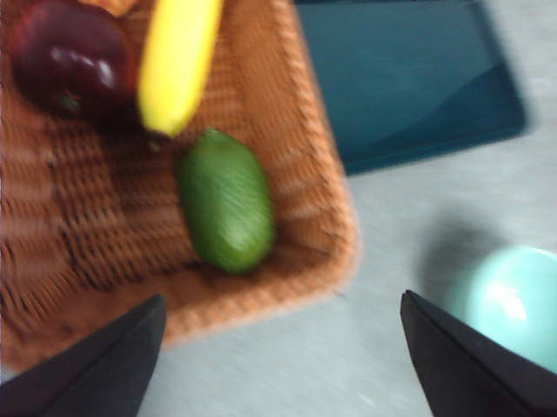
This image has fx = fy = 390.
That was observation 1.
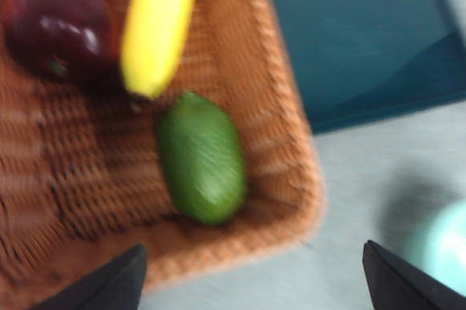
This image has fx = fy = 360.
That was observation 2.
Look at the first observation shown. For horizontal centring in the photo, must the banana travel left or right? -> right
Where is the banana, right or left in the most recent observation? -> left
